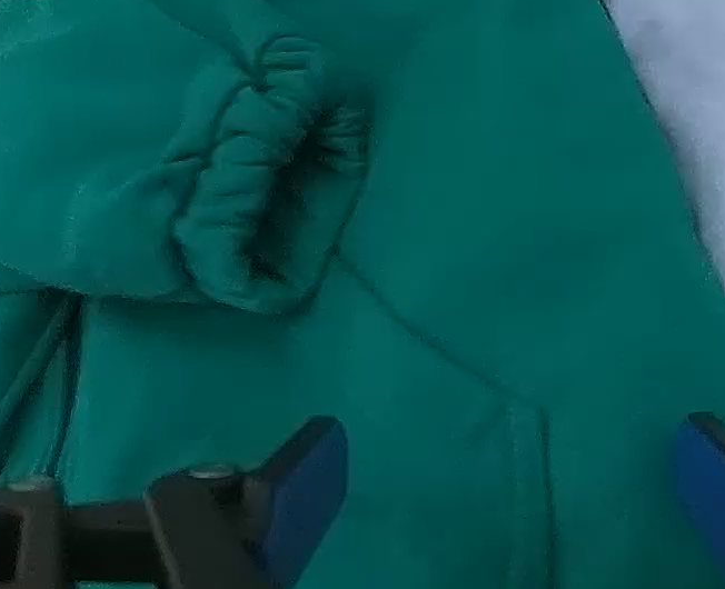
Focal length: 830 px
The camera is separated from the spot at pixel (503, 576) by 18 cm.
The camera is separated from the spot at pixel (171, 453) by 26 cm.
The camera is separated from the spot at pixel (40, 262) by 30 cm.
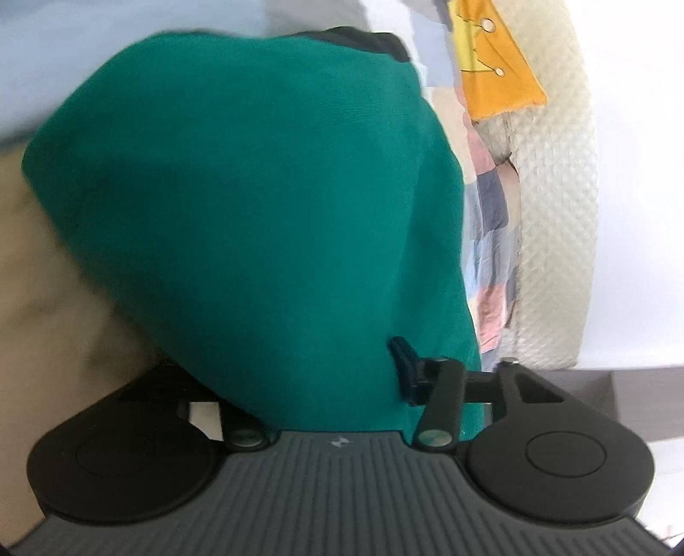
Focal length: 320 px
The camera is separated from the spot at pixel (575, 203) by 99 cm.
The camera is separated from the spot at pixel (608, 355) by 121 cm.
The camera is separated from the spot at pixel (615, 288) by 107 cm.
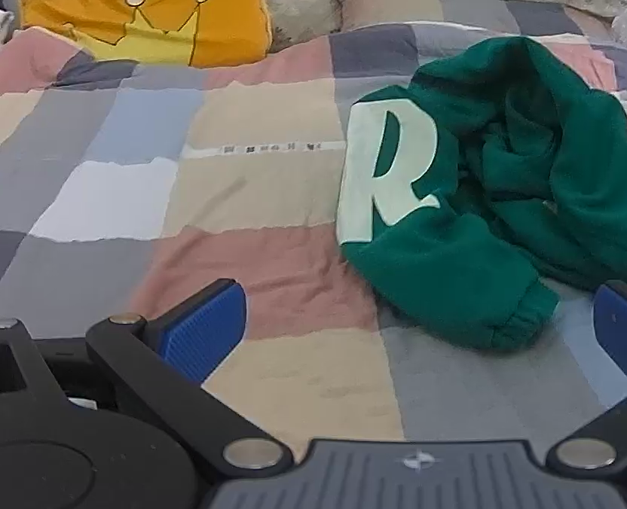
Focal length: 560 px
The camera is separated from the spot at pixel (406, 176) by 60 cm.
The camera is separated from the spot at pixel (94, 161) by 82 cm.
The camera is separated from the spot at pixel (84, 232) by 66 cm.
